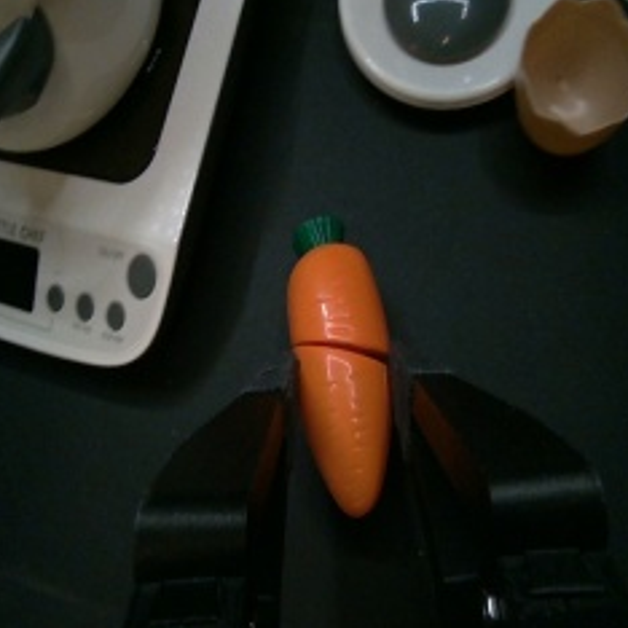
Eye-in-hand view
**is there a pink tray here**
no

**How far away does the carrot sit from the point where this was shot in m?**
0.131 metres

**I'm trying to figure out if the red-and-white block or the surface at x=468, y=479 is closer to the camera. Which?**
I'd need a view that shows the red-and-white block, and this one doesn't.

